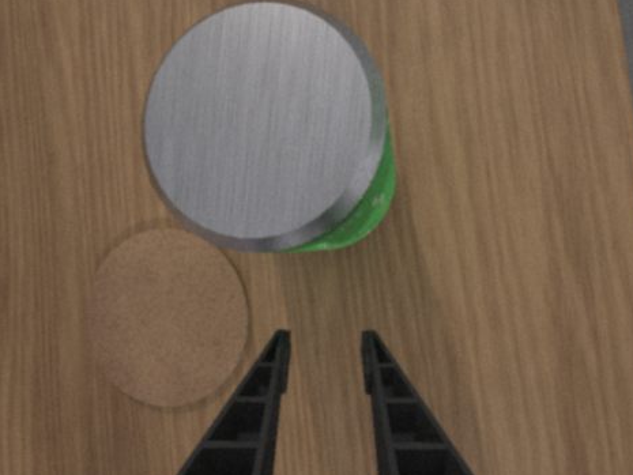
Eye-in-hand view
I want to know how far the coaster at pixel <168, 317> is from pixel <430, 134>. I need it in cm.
17.2 cm
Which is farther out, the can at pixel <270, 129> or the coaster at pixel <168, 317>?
the coaster
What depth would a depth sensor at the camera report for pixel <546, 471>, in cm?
20.3 cm
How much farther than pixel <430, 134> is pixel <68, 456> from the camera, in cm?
3.8 cm
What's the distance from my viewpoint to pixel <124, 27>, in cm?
25.3 cm
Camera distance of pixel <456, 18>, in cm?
21.5 cm
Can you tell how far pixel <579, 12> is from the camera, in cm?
20.3 cm
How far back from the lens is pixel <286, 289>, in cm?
23.0 cm
